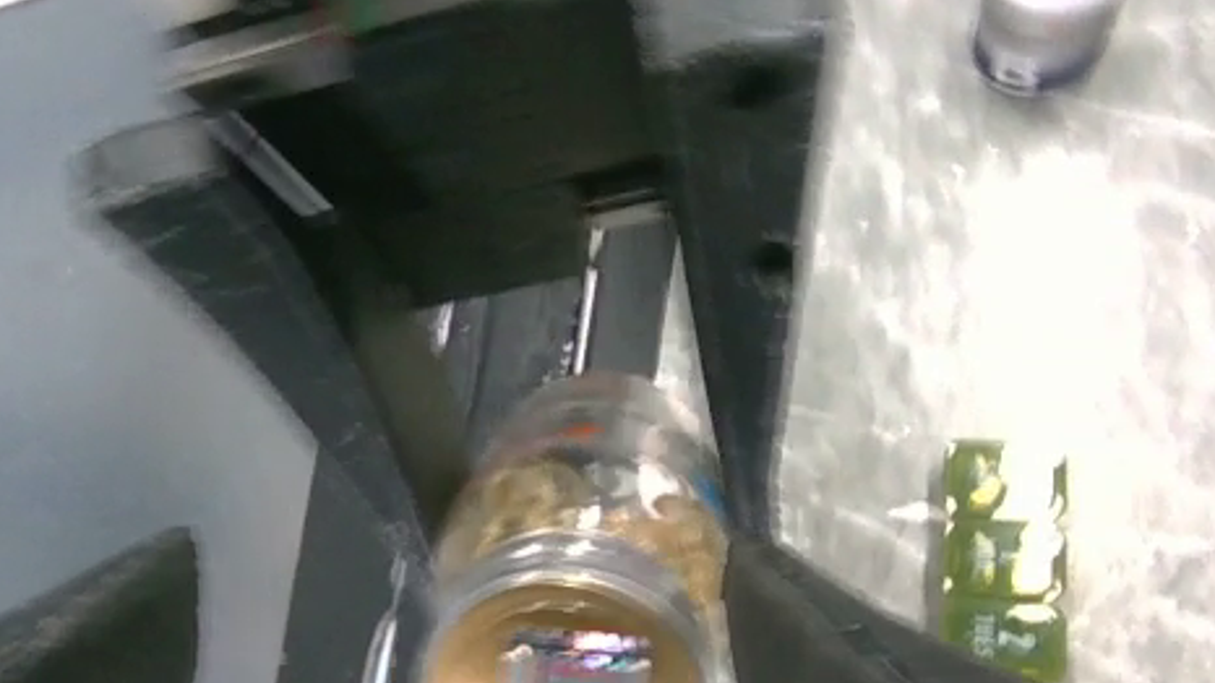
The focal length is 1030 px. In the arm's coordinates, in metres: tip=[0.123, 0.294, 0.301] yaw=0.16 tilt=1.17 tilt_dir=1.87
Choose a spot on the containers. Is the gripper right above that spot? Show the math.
Containers: pixel (1002, 564)
Spot straight below the gripper: (462, 554)
Error right in the picture ~ 0.105 m
Error up in the picture ~ 0.029 m
Picture right, in the arm's axes = (cos(yaw), sin(yaw)) = (cos(0.16), sin(0.16)) = (0.987, 0.159)
Picture up, in the arm's axes = (-sin(yaw), cos(yaw)) = (-0.159, 0.987)
Move = error right * picture right + error up * picture up = 0.105 * (0.987, 0.159) + 0.029 * (-0.159, 0.987) = (0.099, 0.045) m
New position = tip + move = (0.123, 0.294) + (0.099, 0.045) = (0.222, 0.339) m
Distance to move = sqrt(0.099**2 + 0.045**2) = 0.109 m
Lined up (within 0.02 m)? 0.109 >= 0.02, so no
